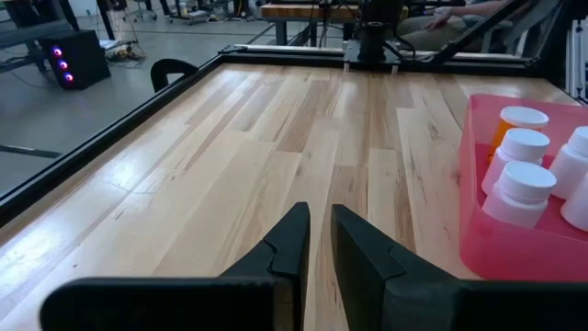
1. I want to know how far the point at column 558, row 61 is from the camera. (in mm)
About 602mm.
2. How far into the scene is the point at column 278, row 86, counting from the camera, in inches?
About 24.0in.
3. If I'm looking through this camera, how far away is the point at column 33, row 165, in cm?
About 189.2cm.
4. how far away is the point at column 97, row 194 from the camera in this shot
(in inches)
About 13.3in.
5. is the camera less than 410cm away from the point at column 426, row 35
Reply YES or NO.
YES.
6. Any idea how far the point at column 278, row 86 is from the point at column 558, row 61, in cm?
About 57.3cm.
